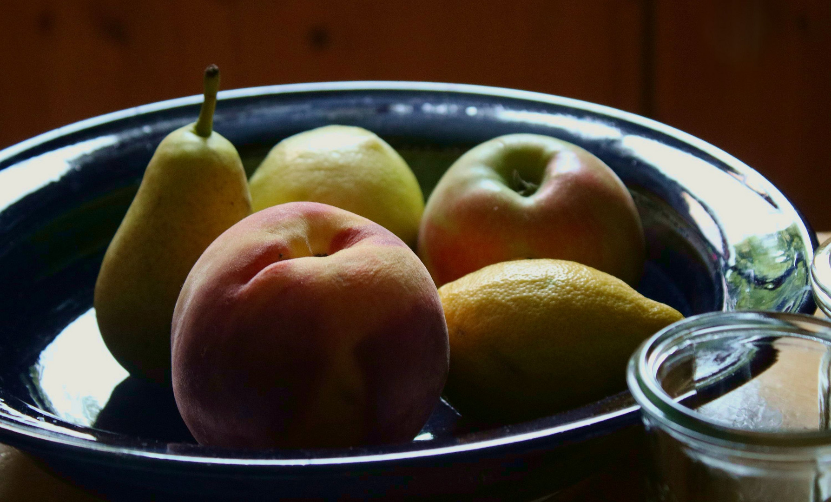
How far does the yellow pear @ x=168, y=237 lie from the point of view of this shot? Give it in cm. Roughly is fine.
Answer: approximately 42 centimeters
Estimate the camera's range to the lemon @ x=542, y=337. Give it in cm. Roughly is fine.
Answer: approximately 38 centimeters
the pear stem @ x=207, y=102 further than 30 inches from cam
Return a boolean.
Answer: false
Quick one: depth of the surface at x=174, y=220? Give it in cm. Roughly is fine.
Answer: approximately 42 centimeters
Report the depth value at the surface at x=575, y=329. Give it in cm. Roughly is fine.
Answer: approximately 38 centimeters
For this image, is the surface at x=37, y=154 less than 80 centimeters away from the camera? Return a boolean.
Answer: true
